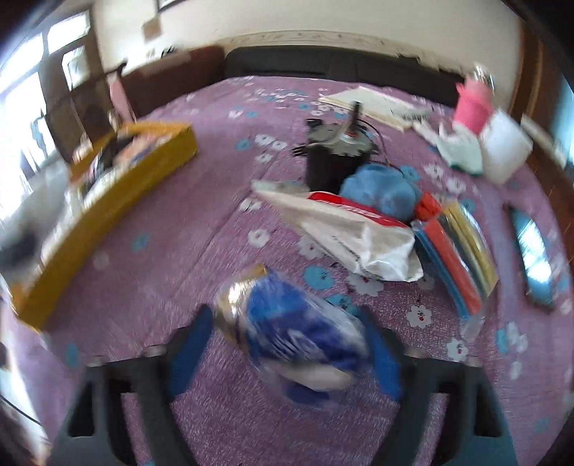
the blue-wrapped pack at pixel (290, 325) distance from the blue fuzzy cloth at pixel (379, 189) = 11.0 cm
the blue fuzzy cloth at pixel (379, 189) range from camera = 14.0 cm
larger camera distance the blue-wrapped pack at pixel (290, 325) or pixel (217, 281) = pixel (217, 281)
line length pixel (305, 232) to pixel (213, 268) = 7.3 cm
camera-to-pixel (422, 310) distance = 12.8 cm
range offset pixel (305, 232) behind pixel (393, 232) = 4.6 cm
camera-to-pixel (213, 268) distance = 15.5 cm
pixel (302, 315) depth from viewpoint = 8.6 cm
